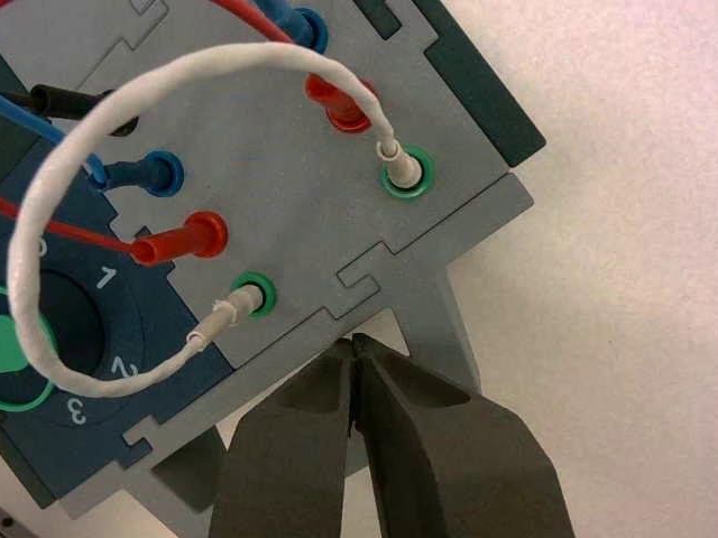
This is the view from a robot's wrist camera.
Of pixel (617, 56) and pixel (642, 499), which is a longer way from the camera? pixel (642, 499)
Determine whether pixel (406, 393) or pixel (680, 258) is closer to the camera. pixel (406, 393)
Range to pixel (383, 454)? 11.0 cm
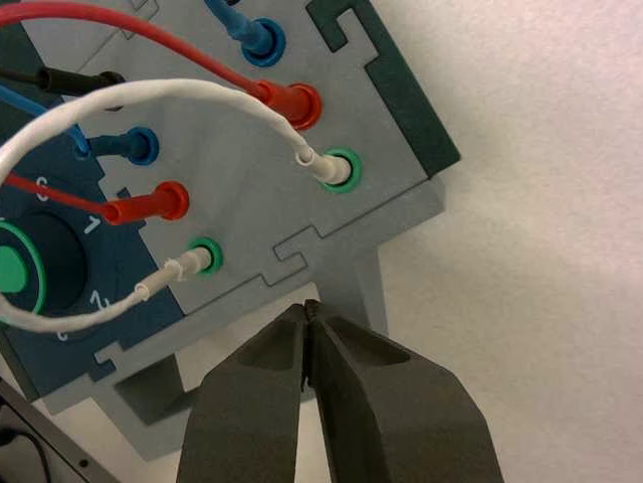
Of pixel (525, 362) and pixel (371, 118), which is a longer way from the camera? pixel (525, 362)
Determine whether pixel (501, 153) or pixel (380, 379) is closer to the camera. pixel (380, 379)
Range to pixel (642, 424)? 19.8 cm
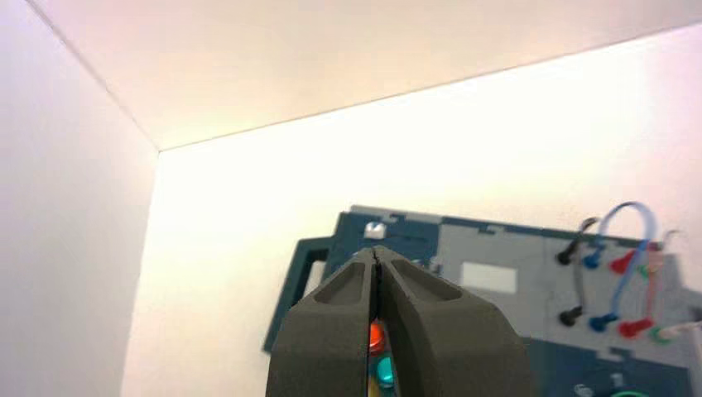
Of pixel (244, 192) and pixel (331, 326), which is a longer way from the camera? pixel (244, 192)
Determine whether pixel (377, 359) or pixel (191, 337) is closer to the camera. pixel (377, 359)
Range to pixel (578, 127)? 50.6 cm
